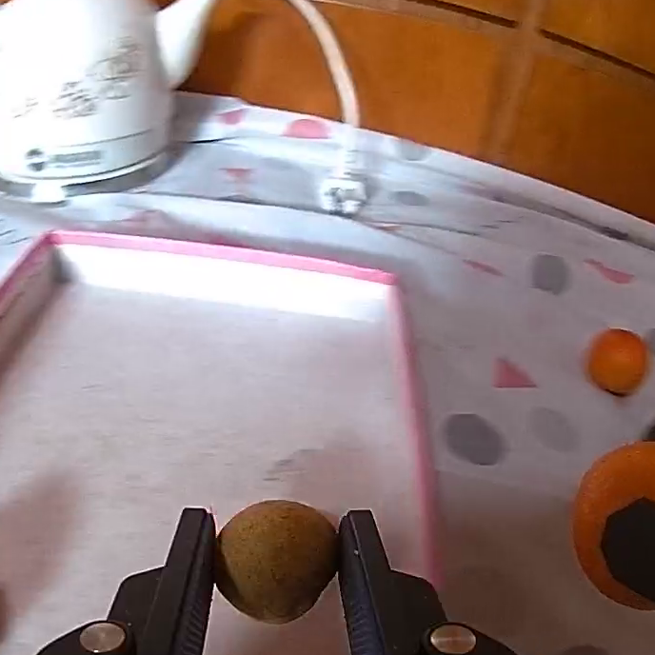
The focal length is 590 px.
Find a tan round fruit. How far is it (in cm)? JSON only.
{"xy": [275, 551], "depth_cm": 10.9}
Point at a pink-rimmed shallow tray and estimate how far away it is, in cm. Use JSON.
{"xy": [132, 380], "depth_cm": 25.7}
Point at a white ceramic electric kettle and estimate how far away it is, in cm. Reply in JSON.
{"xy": [79, 70], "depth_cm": 34.1}
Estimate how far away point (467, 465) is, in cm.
24.3
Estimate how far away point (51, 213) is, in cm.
36.8
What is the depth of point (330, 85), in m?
0.482
